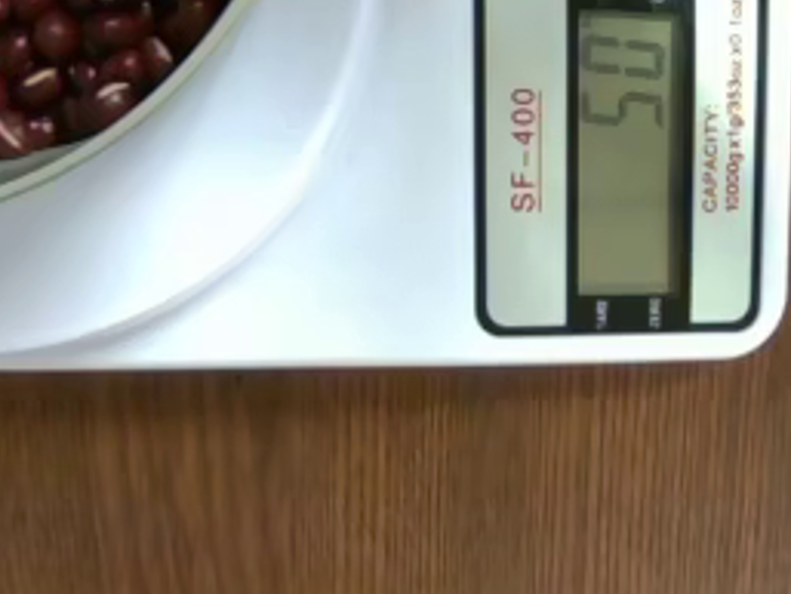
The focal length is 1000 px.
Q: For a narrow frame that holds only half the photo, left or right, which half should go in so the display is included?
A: right
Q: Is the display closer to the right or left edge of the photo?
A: right
